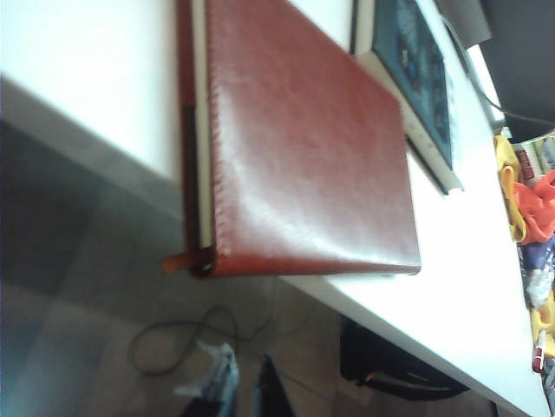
Q1. which is nearer, the red book at (303, 148) or the surface at (190, 82)
A1. The surface at (190, 82).

Q2. how far away is the surface at (234, 160) from the camera in this shot
In cm, please. Round it.
A2. Somewhere near 16 centimetres.

Q3. Determine whether the surface at (358, 47) or the surface at (196, 211) is closer to the camera.
A3. That's the surface at (196, 211).

Q4. Compute the depth of the surface at (214, 135) in camera coordinates. In cm, please. Round it.
A4. The depth is 15 centimetres.

